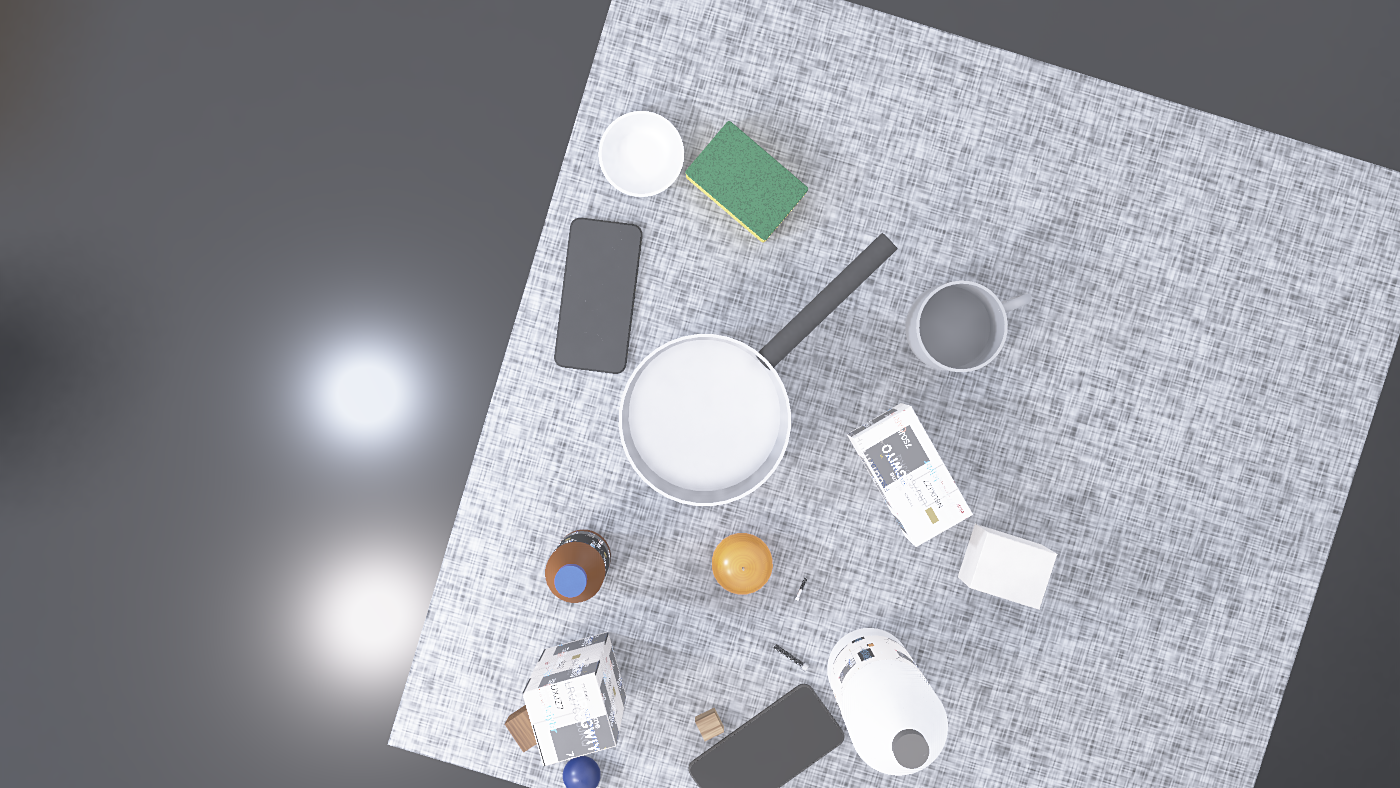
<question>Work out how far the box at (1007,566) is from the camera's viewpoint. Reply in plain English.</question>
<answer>The scene depth at the box at (1007,566) is 4.8 ft.</answer>
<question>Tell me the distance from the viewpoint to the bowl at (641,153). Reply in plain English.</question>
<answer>The bowl at (641,153) appears at a camera distance of 5.0 ft.</answer>
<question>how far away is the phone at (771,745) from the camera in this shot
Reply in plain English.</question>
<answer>The distance from the camera to the phone at (771,745) is 5.1 ft.</answer>
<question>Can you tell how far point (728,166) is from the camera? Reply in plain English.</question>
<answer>Point (728,166) is at a depth of 4.9 ft.</answer>
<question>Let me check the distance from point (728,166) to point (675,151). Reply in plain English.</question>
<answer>In the real scene, point (728,166) and point (675,151) are separated by 0.2 ft, point to point.</answer>
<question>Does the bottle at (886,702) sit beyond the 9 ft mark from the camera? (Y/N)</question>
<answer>N</answer>
